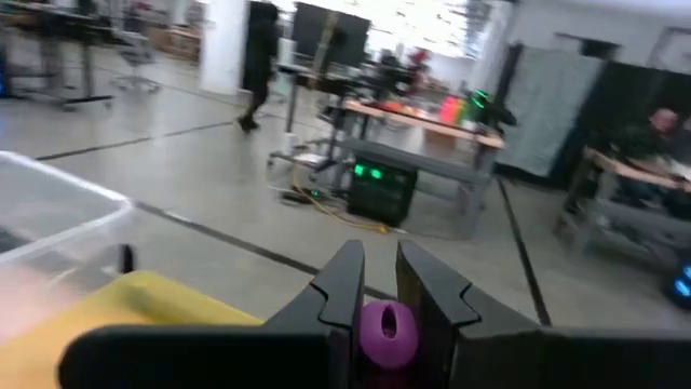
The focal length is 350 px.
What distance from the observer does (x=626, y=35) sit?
3.535m

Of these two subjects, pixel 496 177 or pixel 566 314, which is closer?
pixel 566 314

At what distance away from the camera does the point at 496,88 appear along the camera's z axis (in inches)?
158.11

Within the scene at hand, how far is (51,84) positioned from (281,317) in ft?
16.970

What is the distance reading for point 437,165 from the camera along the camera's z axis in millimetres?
2781

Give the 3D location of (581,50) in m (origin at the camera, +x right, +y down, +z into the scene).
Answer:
(2.557, -1.573, 3.783)

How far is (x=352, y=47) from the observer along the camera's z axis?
3087 millimetres

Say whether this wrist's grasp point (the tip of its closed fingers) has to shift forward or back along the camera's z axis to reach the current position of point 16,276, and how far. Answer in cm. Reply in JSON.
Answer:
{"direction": "forward", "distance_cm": 20.3}

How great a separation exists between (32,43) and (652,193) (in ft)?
20.592

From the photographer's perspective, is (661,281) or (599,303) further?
(661,281)

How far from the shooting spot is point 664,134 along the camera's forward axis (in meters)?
2.851

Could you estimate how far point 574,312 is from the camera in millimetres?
2210

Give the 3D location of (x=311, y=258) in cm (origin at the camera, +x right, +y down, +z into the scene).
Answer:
(-21.1, 39.2, 218.6)

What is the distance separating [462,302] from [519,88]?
4.729 meters

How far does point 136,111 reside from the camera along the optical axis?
170.35 inches

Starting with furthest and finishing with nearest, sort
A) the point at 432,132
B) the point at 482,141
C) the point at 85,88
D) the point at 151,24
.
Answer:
the point at 151,24 → the point at 85,88 → the point at 432,132 → the point at 482,141

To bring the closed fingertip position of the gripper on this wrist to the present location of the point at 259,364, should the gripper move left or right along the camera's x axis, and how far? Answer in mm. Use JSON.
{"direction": "left", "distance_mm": 19}

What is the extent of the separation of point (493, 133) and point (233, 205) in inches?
81.00

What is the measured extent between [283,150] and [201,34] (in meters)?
3.292

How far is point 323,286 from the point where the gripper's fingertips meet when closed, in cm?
3.8

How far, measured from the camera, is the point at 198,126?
4.249 m

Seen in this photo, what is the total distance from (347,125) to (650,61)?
3.211m

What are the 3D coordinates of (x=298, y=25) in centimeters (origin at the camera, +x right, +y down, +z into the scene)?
(-39.9, -144.0, 297.2)

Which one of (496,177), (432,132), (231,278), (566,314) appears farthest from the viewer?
(496,177)

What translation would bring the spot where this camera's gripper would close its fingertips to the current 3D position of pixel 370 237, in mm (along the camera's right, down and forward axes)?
(174, 287, 2476)

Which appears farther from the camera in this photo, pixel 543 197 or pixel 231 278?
pixel 543 197

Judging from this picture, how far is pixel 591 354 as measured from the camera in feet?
0.114
